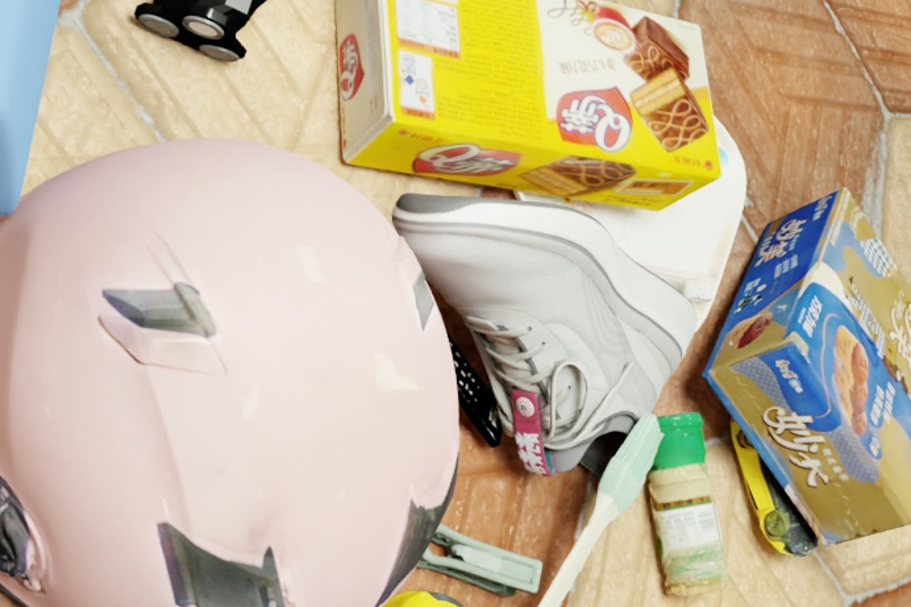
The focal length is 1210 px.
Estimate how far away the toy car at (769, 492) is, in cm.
81.8
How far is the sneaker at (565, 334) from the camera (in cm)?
66.2
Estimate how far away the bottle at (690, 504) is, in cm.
75.5
